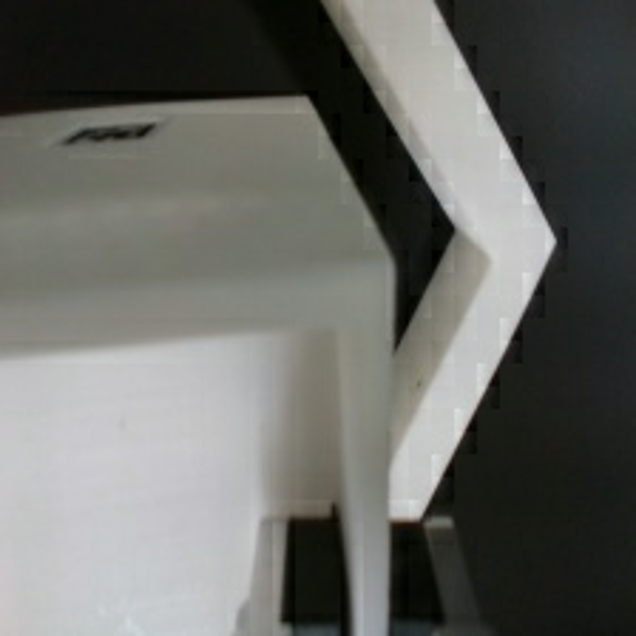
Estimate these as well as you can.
Operator: Estimate the distance from the camera to the point at (163, 89). [centimeters]
Robot: 16.2 centimetres
Operator: Which is further into the scene, the point at (498, 132) or the point at (614, 86)?
Robot: the point at (614, 86)
Operator: From where this photo was taken, how far away is the point at (603, 398), in centimeters?
Robot: 22.9 centimetres
Operator: Let me check the distance from the point at (501, 239) to the point at (438, 376). [centimeters]
Robot: 3.7 centimetres
